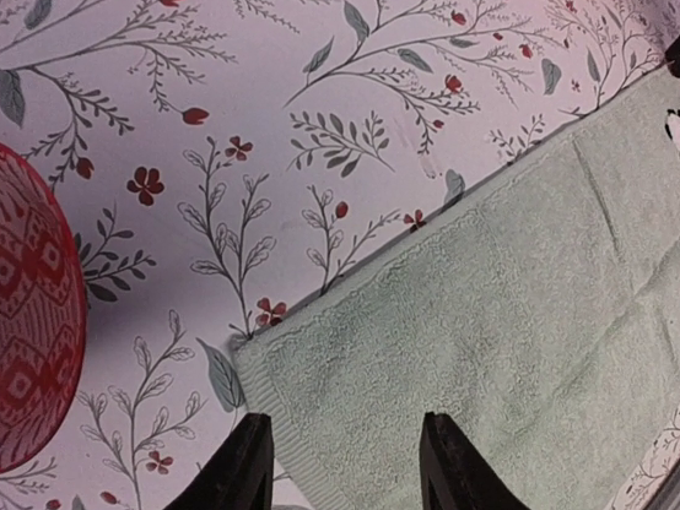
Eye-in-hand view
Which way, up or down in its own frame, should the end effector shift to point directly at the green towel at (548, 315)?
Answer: Down.
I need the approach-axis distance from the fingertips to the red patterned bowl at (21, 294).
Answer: 1.9 inches.
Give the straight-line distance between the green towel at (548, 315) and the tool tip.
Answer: 6.9 inches.
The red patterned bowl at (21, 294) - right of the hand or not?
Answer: No.
